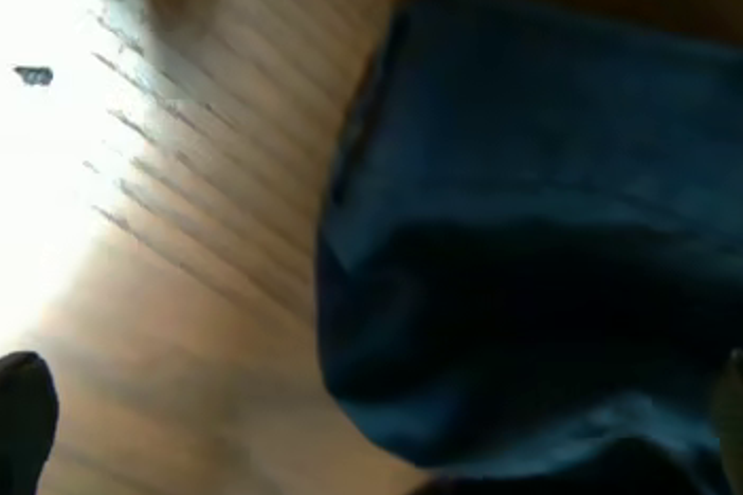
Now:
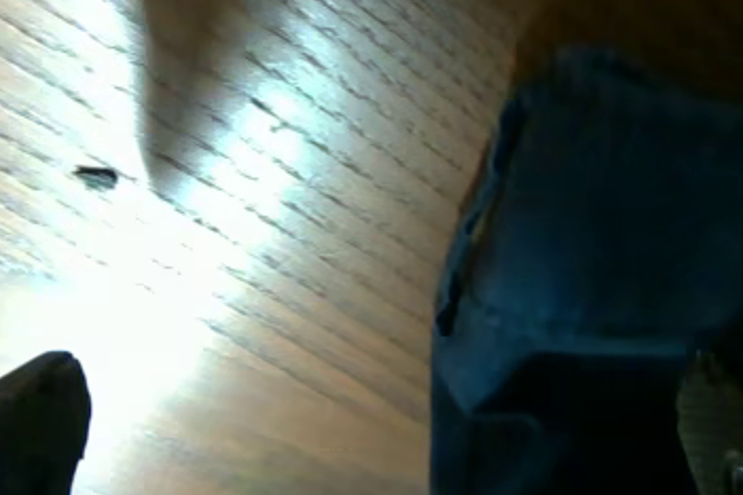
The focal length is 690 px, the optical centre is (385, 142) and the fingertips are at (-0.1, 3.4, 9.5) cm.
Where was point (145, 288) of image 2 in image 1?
[61, 187]
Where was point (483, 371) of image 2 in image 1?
[367, 233]
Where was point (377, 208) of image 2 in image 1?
[276, 108]
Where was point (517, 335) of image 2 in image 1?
[398, 199]
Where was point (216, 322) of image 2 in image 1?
[125, 220]
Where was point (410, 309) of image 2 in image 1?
[295, 201]
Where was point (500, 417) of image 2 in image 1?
[376, 272]
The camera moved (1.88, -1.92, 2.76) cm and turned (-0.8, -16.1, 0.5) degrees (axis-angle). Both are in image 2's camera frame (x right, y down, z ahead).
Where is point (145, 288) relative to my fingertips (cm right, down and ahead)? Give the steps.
Same point in image 1: (61, 187)
Lens distortion: small
Corrected for the turn = (61, 187) rotated by (0.8, 16.1, -0.5) degrees = (276, 176)
Shift in x = 276 - 145 = 131 px
Pixels from centre = 276 - 385 = -109 px
Depth = (focal length × move right - pixels from centre × move ahead) / shift = (690 × 1.88 - (-109) × 2.76) / 131 = (1297.2 - (-300.84)) / 131 = 1598.04 / 131 = 12.2 cm
Right of the camera = (x - centre x) × depth / focal length = (145 - 385) × 12.2 / 690 = -4.2 cm
Down from the camera = (y - centre y) × depth / focal length = (288 - 142) × 12.2 / 690 = 2.6 cm
From the fingertips = (right, down, depth) - fingertips = (-4.2, 2.6, 12.2) - (-0.1, 3.4, 9.5) = (-4.1, -0.8, 2.7) cm
Between the fingers? no
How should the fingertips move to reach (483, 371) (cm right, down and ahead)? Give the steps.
Same point in image 1: (367, 233)
Lens distortion: small
Corrected for the turn = (367, 233) rotated by (0.8, 16.1, -0.5) degrees = (565, 225)
Shift in y = 225 - 371 = -146 px
Pixels from centre = 225 - 142 = 83 px
Depth = (focal length × move down - pixels from centre × move ahead) / shift = (690 × (-1.92) - 83 × 2.76) / (-146) = (-1324.8 - 229.08) / (-146) = -1553.88 / (-146) = 10.6 cm
Right of the camera = (x - centre x) × depth / focal length = (483 - 385) × 10.6 / 690 = 1.5 cm
Down from the camera = (y - centre y) × depth / focal length = (371 - 142) × 10.6 / 690 = 3.5 cm
From the fingertips = (right, down, depth) - fingertips = (1.5, 3.5, 10.6) - (-0.1, 3.4, 9.5) = (1.6, 0.1, 1.1) cm
Between the fingers? maybe
